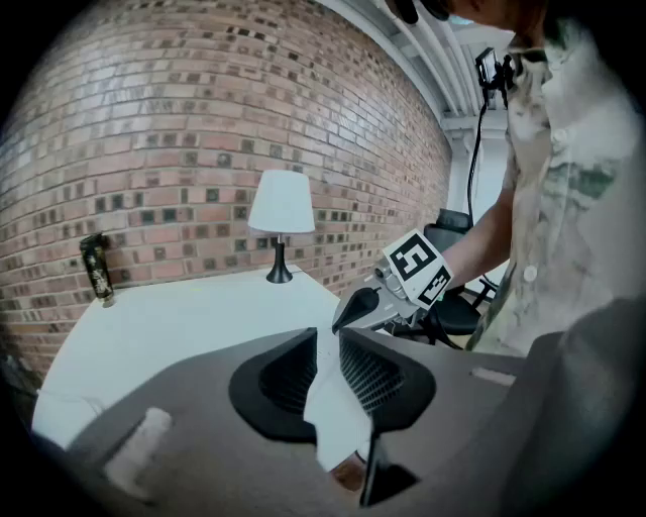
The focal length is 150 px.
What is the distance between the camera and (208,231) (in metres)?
0.44

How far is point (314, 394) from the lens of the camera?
0.19 m

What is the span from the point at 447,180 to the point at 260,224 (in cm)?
270.0

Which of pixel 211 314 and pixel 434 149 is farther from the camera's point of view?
pixel 434 149

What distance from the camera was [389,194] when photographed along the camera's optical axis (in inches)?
37.71

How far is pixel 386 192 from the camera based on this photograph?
36.71 inches

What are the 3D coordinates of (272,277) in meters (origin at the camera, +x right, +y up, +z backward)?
(-0.180, -0.074, -0.512)

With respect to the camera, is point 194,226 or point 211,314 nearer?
point 211,314

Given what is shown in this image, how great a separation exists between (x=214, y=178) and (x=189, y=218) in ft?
0.50

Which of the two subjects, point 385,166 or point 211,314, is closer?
point 211,314

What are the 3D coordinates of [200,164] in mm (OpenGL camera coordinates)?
(-384, 287, -354)

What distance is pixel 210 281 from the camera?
450mm

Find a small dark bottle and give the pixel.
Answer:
[96,268]

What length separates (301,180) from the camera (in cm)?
40.9

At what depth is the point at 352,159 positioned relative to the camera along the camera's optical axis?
691mm

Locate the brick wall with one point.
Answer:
[183,152]

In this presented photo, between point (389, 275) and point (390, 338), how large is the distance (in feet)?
0.46

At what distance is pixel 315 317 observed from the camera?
0.37 m

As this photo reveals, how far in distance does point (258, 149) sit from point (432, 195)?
1.84 m
